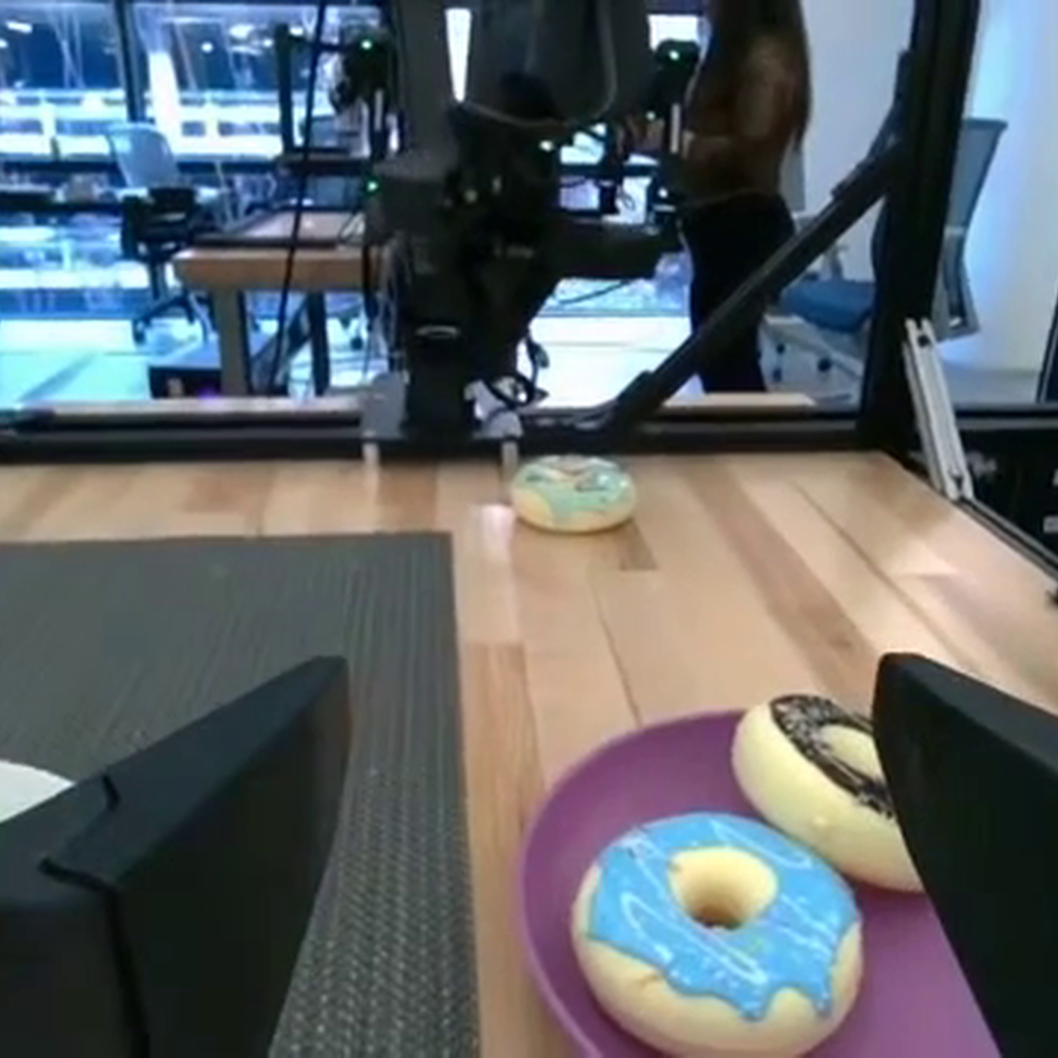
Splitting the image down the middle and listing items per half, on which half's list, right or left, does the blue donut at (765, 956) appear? Right
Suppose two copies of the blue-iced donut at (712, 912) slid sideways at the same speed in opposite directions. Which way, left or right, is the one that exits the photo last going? Left
